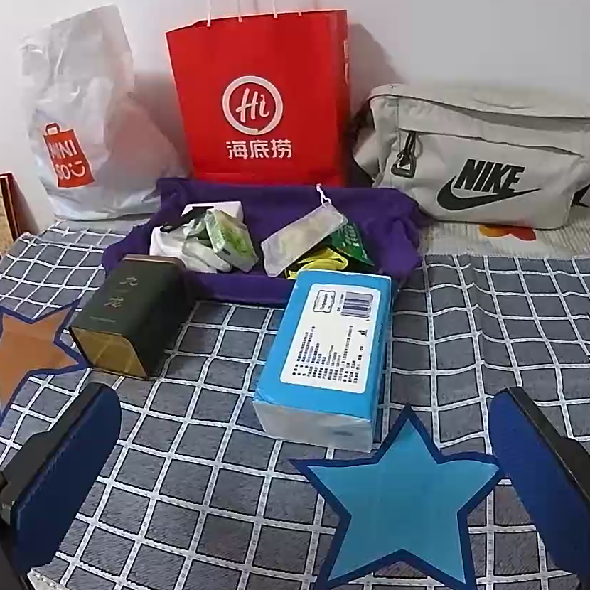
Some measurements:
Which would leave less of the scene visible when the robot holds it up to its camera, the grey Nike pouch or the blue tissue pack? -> the grey Nike pouch
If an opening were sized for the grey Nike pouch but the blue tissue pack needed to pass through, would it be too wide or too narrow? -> too wide
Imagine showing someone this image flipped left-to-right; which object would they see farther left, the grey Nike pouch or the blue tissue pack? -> the grey Nike pouch
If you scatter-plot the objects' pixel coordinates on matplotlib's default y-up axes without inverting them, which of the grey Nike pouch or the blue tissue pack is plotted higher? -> the blue tissue pack
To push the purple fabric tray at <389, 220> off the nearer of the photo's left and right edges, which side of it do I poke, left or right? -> left
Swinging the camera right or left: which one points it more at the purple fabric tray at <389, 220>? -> right
